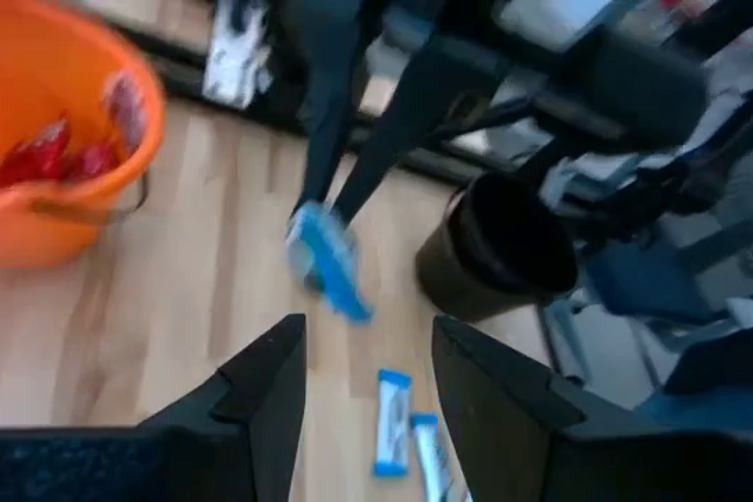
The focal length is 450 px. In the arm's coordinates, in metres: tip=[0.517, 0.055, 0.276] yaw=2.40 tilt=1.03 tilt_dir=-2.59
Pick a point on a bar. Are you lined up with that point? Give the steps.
Bar: pixel (326, 258)
Going straight down, the gripper lands at: (185, 489)
Offset right in the picture ≈ -0.010 m, ignoring height (the point only appears right of the landing spot because of the viewpoint)
Offset up in the picture ≈ 0.020 m
Picture right, in the arm's axes = (cos(yaw), sin(yaw)) = (cos(2.40), sin(2.40)) = (-0.737, 0.675)
Picture up, in the arm's axes = (-sin(yaw), cos(yaw)) = (-0.675, -0.737)
Move = offset right × picture right + offset up × picture up = -0.010 × (-0.737, 0.675) + 0.020 × (-0.675, -0.737) = (-0.006, -0.021) m
New position = tip + move = (0.517, 0.055) + (-0.006, -0.021) = (0.511, 0.034) m
Length of the move = √((-0.006)² + (-0.021)²) = 0.022 m
Lined up (within 0.02 m)? 0.022 ≥ 0.02, so no
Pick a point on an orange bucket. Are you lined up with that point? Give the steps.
Orange bucket: pixel (6, 126)
Going straight down, the gripper lands at: (185, 489)
Offset right in the picture ≈ -0.187 m
Offset up in the picture ≈ 0.234 m
Picture right, in the arm's axes = (cos(yaw), sin(yaw)) = (cos(2.40), sin(2.40)) = (-0.737, 0.675)
Picture up, in the arm's axes = (-sin(yaw), cos(yaw)) = (-0.675, -0.737)
Move = offset right × picture right + offset up × picture up = -0.187 × (-0.737, 0.675) + 0.234 × (-0.675, -0.737) = (-0.020, -0.299) m
New position = tip + move = (0.517, 0.055) + (-0.020, -0.299) = (0.497, -0.244) m
Length of the move = √((-0.020)² + (-0.299)²) = 0.300 m
Lined up (within 0.02 m)? 0.300 ≥ 0.02, so no
